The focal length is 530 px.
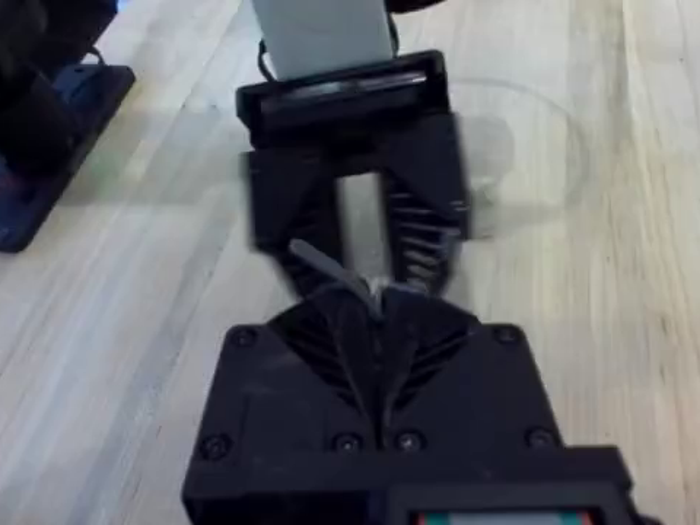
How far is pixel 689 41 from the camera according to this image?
1.394ft

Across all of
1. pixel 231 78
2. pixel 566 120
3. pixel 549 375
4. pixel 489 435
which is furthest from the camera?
pixel 231 78

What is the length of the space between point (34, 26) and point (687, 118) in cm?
46.7

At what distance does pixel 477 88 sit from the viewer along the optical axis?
1.407 ft

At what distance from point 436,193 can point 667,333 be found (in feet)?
0.560

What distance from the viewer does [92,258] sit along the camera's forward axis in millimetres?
387

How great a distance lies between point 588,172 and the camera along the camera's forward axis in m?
0.367

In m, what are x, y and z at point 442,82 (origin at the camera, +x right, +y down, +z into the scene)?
(0.043, -0.084, 0.245)

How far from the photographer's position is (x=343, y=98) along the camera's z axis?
24.3cm

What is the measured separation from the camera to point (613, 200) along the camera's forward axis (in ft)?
1.154

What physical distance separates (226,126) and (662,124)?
338mm

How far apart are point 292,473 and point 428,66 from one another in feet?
0.643

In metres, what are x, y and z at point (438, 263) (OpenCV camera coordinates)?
(0.040, 0.000, 0.240)

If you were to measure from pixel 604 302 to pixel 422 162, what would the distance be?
156mm

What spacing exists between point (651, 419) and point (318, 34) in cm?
25.5

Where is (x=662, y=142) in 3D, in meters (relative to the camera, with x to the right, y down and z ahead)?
(0.224, -0.086, 0.372)

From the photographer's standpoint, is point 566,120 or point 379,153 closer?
point 379,153

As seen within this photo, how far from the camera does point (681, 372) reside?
28.5 cm

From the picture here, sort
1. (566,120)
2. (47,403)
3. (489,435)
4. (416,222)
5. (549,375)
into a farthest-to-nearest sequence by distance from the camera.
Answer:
(566,120), (47,403), (549,375), (416,222), (489,435)

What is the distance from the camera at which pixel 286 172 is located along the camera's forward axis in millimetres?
254

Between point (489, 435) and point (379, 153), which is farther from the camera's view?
point (379, 153)

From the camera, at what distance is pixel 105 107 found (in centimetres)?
46.8

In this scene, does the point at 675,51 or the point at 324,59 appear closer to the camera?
the point at 324,59
